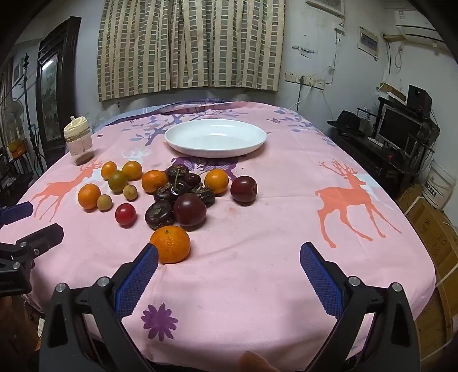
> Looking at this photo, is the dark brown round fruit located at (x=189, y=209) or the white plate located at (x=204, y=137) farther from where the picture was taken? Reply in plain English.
In this photo, of the dark brown round fruit located at (x=189, y=209) and the white plate located at (x=204, y=137), the more distant one is the white plate.
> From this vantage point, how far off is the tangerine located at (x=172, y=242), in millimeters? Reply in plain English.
The camera is separated from the tangerine located at (x=172, y=242) by 163 millimeters.
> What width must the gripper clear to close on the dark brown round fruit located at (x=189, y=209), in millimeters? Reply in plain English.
Side to side, the width of the dark brown round fruit located at (x=189, y=209) is about 39 millimeters.
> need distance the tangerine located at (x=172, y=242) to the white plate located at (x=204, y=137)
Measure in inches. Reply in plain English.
Straight-line distance, the tangerine located at (x=172, y=242) to the white plate located at (x=204, y=137): 14.3 inches.
